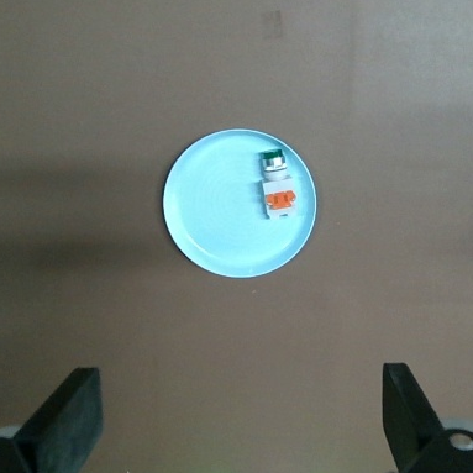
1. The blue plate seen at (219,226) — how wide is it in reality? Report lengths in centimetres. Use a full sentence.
The width across the blue plate seen at (219,226) works out to 18.4cm.
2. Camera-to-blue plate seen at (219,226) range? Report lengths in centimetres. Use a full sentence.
The distance between the lens and the blue plate seen at (219,226) is 59.5cm.
